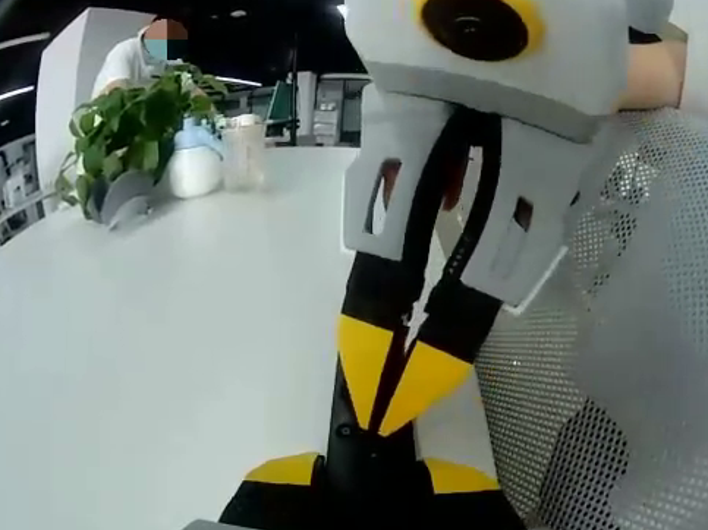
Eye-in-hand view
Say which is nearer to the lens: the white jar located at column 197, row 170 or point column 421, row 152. Point column 421, row 152 is in front.
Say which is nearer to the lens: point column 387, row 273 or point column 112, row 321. Point column 387, row 273 is in front.
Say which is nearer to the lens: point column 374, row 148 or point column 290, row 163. Point column 374, row 148 is in front.
